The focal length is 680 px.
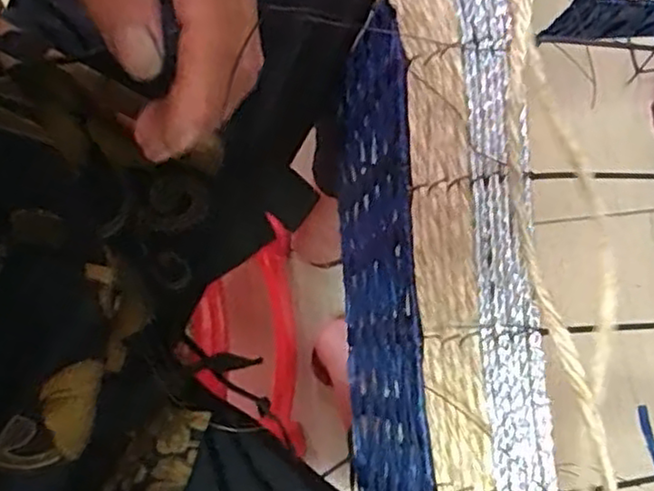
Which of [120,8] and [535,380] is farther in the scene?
[535,380]

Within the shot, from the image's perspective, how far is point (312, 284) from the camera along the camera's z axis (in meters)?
0.843

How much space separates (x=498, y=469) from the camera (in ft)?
0.928

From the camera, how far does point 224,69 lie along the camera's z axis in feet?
0.798

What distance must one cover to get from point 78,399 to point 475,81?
0.218 metres

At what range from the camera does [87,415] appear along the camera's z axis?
30.1 cm

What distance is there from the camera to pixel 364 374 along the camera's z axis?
0.416 m

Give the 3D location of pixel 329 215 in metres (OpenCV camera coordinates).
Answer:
(0.006, -0.032, 0.734)

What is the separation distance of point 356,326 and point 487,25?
0.663 feet

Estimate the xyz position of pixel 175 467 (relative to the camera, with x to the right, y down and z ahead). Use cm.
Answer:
(-8.8, 13.2, 41.8)

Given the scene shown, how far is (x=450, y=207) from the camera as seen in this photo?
0.300 m

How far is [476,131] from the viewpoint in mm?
301

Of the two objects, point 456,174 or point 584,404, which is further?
point 456,174

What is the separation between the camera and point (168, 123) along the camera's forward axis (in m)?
0.247

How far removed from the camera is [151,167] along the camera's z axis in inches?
16.20

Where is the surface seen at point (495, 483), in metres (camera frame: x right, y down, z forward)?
(0.072, 0.102, 0.281)

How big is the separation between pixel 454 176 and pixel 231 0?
0.395 ft

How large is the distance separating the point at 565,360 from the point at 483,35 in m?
0.152

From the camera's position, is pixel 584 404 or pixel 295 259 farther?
pixel 295 259

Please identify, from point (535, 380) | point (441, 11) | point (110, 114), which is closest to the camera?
point (535, 380)

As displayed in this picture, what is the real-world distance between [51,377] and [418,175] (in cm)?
17.6

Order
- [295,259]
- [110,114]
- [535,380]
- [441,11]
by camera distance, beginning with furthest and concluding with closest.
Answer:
1. [295,259]
2. [110,114]
3. [441,11]
4. [535,380]

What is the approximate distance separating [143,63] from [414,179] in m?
0.128
